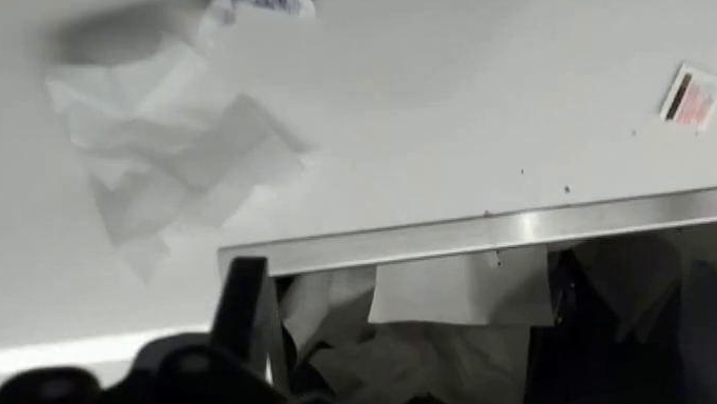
The point at (50, 87) has a depth from the camera of 15 in.
distance from the point at (89, 100) to the point at (108, 260) is roughly 3 in
The 3D distance between the point at (548, 169) and the point at (239, 254) comes to 6 in.
In camera coordinates, the point at (89, 100) has a depth of 15 in.
The camera is separated from the point at (548, 169) by 16 in.
The estimated distance from the point at (324, 231) to the point at (50, 87) is 6 in.
From the viewpoint of this photo, the point at (63, 7) is 14 in away.
The point at (239, 254) lies at roughly 16 in from the camera.
